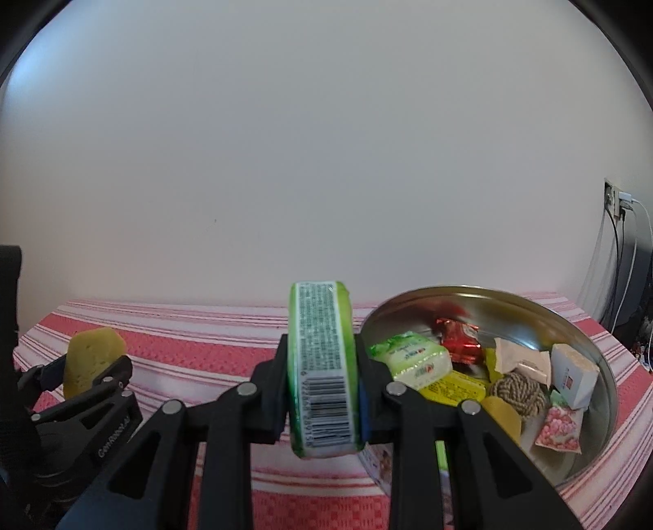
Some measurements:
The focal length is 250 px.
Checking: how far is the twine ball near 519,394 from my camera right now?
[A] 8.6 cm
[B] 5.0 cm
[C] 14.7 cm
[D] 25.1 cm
[C]

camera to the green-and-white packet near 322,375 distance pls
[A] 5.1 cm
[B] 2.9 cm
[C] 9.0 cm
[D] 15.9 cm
[C]

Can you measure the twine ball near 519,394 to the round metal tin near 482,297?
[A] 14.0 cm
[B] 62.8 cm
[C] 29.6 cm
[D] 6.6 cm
[A]

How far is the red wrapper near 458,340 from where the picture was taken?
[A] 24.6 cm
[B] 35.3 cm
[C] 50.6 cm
[A]

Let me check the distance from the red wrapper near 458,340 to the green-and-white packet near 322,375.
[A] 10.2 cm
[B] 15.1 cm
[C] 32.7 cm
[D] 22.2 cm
[D]

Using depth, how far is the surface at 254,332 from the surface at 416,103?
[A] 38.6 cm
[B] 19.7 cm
[A]

